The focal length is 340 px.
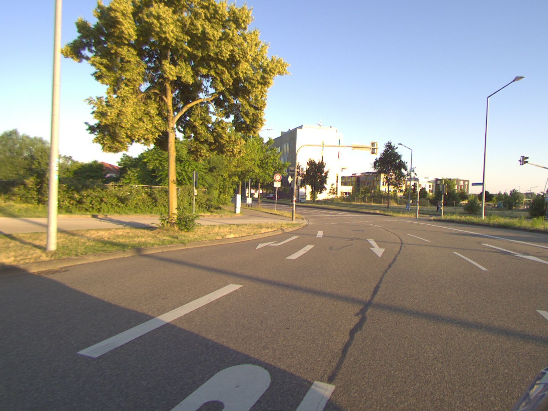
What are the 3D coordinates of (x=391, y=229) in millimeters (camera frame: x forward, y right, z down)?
(18095, 6289, 1227)

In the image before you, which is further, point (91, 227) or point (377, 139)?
point (377, 139)

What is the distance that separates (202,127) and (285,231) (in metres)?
6.03

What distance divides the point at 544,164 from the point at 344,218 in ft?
73.0

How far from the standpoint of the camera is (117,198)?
22.9 m

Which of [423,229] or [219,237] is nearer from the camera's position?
[219,237]

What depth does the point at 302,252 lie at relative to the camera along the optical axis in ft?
31.0

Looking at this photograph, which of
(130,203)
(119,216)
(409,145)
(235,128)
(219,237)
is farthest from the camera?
(409,145)

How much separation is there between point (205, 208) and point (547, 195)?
41.4 m

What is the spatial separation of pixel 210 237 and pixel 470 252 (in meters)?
8.11

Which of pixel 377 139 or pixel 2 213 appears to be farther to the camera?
pixel 377 139

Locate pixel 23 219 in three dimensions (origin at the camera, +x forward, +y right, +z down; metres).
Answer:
(14.12, -10.28, 0.55)

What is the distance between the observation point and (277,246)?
1054cm

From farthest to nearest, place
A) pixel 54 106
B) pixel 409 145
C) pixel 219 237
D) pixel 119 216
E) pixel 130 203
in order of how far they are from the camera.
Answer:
pixel 409 145 > pixel 130 203 > pixel 119 216 > pixel 219 237 > pixel 54 106

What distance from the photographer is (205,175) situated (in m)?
29.1

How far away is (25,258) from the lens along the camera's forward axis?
275 inches

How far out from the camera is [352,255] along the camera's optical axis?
30.0ft

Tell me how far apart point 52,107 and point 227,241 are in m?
6.27

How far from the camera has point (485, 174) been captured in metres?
26.2

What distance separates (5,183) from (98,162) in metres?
62.2

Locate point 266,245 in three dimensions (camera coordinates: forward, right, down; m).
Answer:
(10.95, -0.23, 1.23)

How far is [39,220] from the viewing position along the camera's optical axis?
1415 cm

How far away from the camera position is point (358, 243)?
11.8 m
